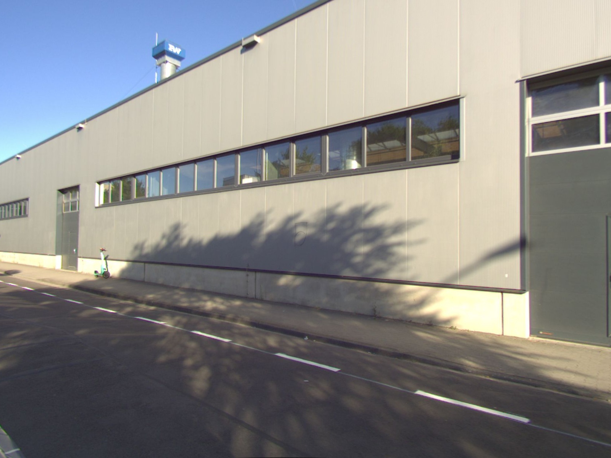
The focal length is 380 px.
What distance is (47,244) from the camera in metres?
20.8

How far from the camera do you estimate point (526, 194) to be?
6.53m

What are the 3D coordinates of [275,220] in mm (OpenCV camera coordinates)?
(-806, -205, 9988)

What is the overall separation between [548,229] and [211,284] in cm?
871

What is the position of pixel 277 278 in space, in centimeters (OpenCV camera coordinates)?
(-75, 126, 990)

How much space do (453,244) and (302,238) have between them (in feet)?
11.7

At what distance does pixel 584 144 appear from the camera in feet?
20.8

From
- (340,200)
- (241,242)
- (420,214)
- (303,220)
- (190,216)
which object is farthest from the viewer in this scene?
(190,216)

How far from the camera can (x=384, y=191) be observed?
8.12 metres

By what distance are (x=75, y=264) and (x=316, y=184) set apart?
15.7 m

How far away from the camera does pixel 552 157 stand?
6.60m

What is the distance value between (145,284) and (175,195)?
3.10 m

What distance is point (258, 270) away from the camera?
10.3 m

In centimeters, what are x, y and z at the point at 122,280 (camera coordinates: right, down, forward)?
(-674, 185, 1366)

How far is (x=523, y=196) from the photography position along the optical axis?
21.7ft

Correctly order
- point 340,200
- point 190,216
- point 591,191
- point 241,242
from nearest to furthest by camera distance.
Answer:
point 591,191
point 340,200
point 241,242
point 190,216

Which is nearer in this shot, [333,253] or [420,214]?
[420,214]

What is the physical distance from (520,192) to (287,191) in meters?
5.19

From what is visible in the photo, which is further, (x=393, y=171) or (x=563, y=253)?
(x=393, y=171)

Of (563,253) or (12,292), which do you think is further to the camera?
(12,292)

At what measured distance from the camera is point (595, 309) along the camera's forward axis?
620 centimetres

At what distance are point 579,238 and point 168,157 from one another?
11.8 metres

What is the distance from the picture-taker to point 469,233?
23.2 feet
